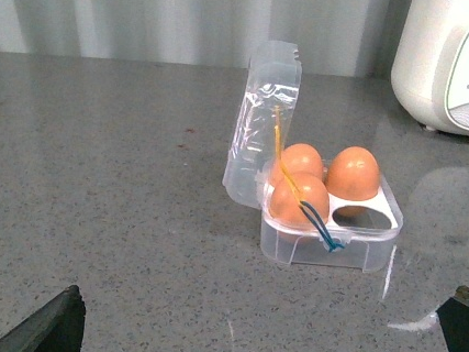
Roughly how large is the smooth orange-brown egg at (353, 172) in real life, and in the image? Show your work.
True size ≈ 4.3 cm
Opposite edges: (353, 146), (353, 200)
Size in the image = 200 - 146 = 54 px
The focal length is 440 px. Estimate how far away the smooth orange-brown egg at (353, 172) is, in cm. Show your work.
Distance from the camera = focal length * true size / size in the image = 440 * 4.3 / 54 = 35.0 cm
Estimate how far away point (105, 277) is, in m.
0.296
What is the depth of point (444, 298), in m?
0.296
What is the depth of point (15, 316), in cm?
26.4
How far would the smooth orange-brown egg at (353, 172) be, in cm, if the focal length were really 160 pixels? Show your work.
Distance from the camera = focal length * true size / size in the image = 160 * 4.3 / 54 = 12.7 cm
